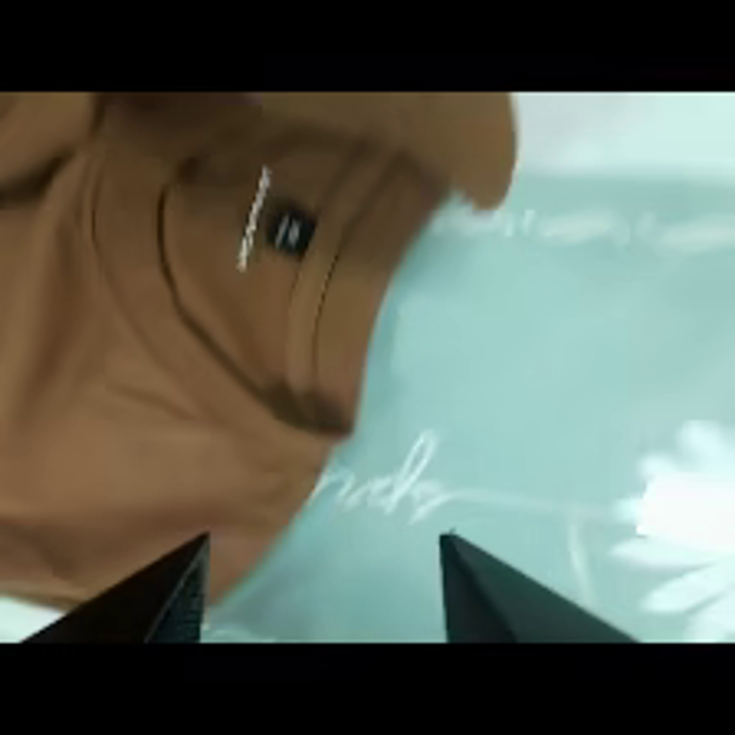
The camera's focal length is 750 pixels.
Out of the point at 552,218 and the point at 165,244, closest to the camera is the point at 552,218.
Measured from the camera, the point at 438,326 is 11.1 in away.
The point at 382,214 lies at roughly 10.5 in from the camera.
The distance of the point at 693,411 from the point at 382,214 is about 5.1 in.
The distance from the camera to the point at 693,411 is 10.5 in.
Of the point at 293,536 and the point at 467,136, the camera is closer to the point at 467,136.
